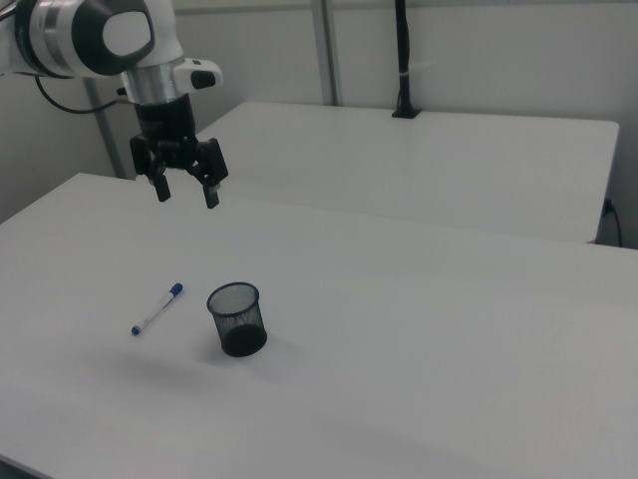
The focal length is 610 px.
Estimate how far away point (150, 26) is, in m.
0.73
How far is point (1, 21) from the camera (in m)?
0.70
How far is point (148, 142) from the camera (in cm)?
88.5
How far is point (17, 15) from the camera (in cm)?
70.6
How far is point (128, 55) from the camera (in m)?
0.70
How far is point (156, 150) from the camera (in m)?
0.88
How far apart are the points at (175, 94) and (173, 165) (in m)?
0.12
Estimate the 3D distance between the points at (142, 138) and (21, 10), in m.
0.24
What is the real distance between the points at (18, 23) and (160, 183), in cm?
29.4
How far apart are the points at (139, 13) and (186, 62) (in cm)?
11.0
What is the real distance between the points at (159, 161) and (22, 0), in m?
0.26
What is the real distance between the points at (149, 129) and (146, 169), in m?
0.10
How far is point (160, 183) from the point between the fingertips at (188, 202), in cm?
5.2
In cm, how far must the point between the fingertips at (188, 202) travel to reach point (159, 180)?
5.5
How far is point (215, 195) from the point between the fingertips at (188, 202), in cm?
6.0
